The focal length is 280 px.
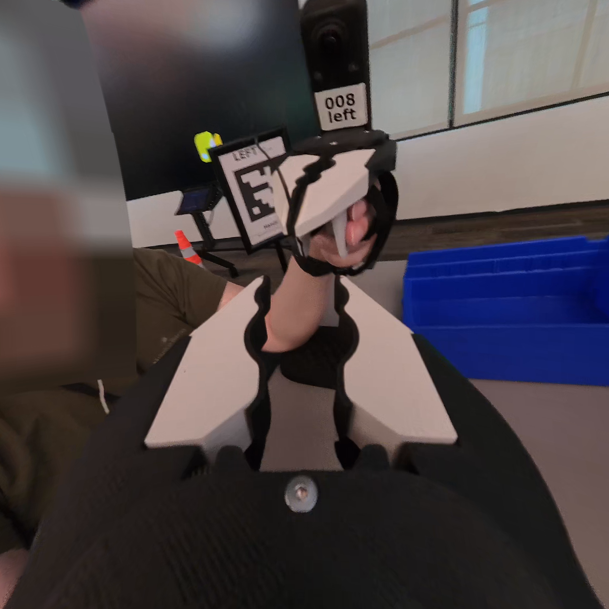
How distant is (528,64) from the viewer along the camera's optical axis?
6.277 ft

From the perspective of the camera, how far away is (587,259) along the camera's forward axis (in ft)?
1.38

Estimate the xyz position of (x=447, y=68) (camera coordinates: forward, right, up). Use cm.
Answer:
(207.7, 108.7, 180.0)

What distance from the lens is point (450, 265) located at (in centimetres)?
48.6

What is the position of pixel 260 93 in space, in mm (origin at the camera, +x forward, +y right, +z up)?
(1250, -200, 963)

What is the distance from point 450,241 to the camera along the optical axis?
228.0cm

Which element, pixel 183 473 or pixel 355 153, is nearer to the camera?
pixel 183 473

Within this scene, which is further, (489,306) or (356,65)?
(489,306)

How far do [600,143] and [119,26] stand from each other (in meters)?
3.08

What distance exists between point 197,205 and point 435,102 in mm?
2070

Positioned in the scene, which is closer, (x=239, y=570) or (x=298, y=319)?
(x=239, y=570)

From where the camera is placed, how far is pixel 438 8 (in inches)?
75.68

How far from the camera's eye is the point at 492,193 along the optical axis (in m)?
2.37

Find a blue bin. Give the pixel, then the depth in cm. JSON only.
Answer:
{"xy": [512, 309], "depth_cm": 46.1}

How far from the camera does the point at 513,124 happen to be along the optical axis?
2.08m

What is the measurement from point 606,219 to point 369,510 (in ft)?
9.78

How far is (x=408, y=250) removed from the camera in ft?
7.62

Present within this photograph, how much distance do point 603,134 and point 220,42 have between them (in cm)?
258.6
